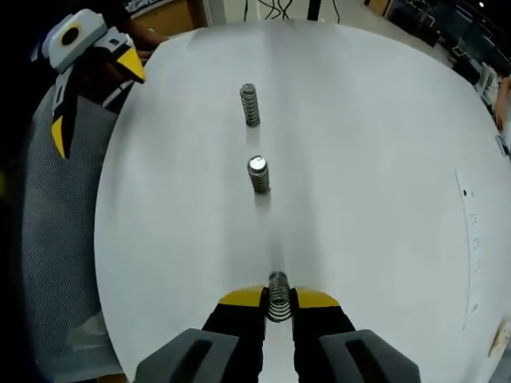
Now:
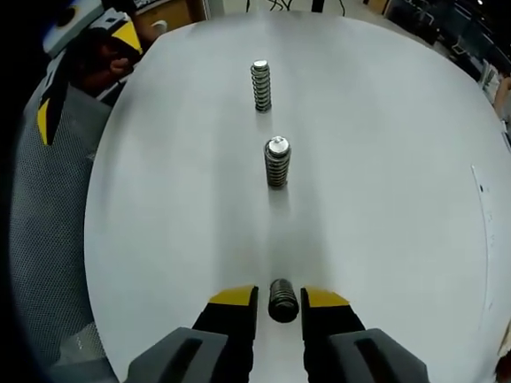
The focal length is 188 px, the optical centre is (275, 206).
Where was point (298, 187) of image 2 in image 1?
[281, 193]
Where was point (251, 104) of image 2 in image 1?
[243, 120]
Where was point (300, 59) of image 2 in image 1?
[290, 72]
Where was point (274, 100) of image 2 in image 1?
[263, 114]
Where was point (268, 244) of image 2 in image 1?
[254, 242]
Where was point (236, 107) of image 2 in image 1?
[230, 121]
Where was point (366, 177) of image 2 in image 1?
[343, 184]
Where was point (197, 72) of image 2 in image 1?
[195, 84]
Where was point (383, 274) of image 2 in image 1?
[356, 271]
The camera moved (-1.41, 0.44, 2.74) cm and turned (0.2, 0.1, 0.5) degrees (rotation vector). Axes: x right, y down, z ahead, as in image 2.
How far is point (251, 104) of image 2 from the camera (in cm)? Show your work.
In image 1: (243, 120)
Lens distortion: too large to triangulate
Depth ≈ 17.6 cm
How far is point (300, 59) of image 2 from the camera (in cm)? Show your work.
In image 1: (290, 72)
Lens distortion: too large to triangulate
Depth ≈ 19.8 cm
